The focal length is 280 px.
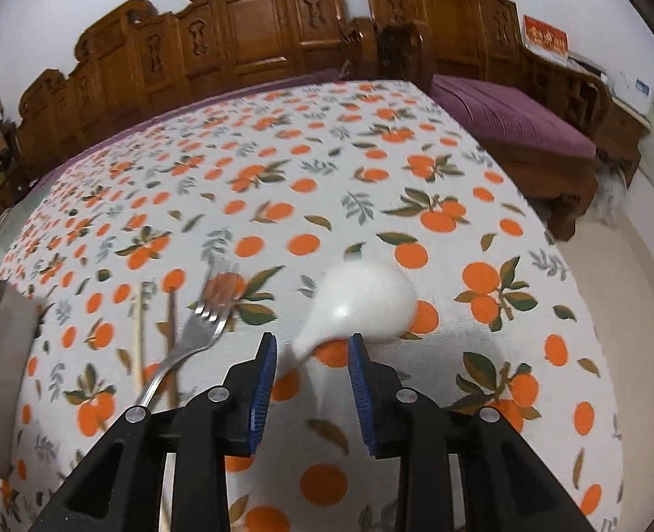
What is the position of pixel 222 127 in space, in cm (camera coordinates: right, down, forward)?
(-15.3, -20.8, 35.9)

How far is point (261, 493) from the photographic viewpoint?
0.095m

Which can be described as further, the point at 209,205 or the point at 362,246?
the point at 209,205

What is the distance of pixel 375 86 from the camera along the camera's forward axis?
42.0cm

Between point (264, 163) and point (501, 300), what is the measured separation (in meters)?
0.243

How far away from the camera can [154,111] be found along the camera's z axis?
3.096 feet

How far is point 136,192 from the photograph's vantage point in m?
0.275

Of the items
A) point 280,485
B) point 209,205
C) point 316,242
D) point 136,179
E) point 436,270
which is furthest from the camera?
point 136,179

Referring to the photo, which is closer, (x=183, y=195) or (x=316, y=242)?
(x=316, y=242)

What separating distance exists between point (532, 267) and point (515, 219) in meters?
0.050

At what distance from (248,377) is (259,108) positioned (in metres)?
0.432

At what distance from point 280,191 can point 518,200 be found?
21.3cm

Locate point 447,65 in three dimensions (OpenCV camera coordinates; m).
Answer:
(0.510, -0.826, 0.851)

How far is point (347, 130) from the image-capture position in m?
0.298

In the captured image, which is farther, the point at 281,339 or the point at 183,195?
the point at 183,195

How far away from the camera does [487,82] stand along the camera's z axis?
0.826 metres

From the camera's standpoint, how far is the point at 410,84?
42.5 centimetres

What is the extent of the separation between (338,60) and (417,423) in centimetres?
116.6

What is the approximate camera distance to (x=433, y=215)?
196 millimetres

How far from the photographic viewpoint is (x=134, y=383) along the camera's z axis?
13.1cm

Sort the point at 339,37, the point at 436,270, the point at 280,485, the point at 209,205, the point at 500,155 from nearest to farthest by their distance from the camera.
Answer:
the point at 280,485
the point at 436,270
the point at 209,205
the point at 500,155
the point at 339,37

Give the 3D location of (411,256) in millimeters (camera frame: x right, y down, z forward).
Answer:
(54, -6, 174)

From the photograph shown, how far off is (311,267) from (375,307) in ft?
0.188
